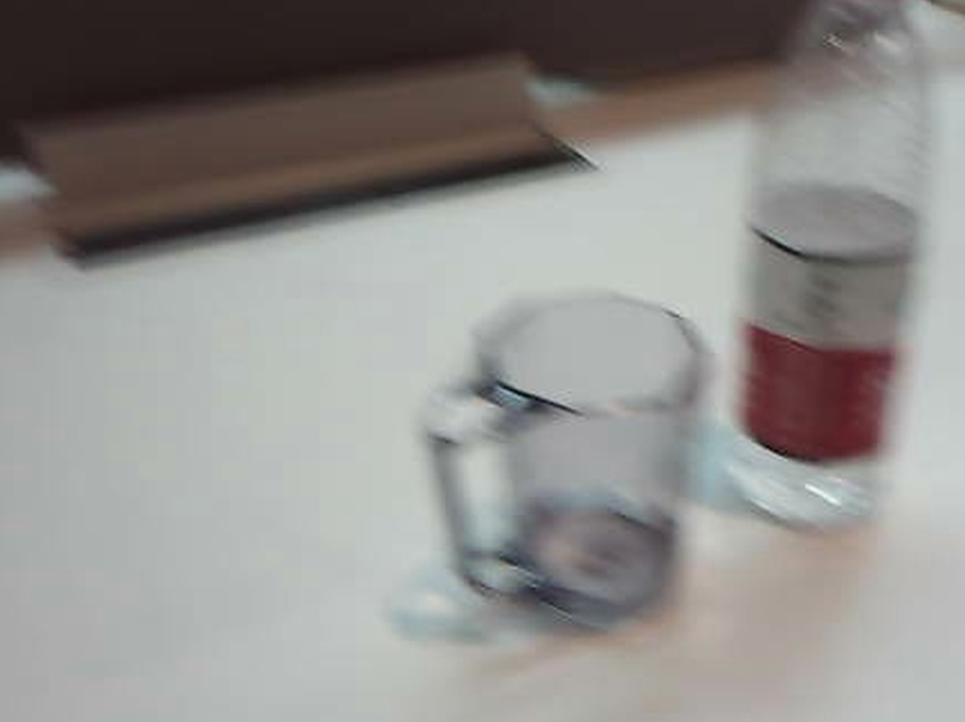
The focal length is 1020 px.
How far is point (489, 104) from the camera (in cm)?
80.9
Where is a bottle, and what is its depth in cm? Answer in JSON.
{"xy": [837, 172], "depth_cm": 37.0}
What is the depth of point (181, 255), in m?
0.661
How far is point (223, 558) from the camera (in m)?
0.429
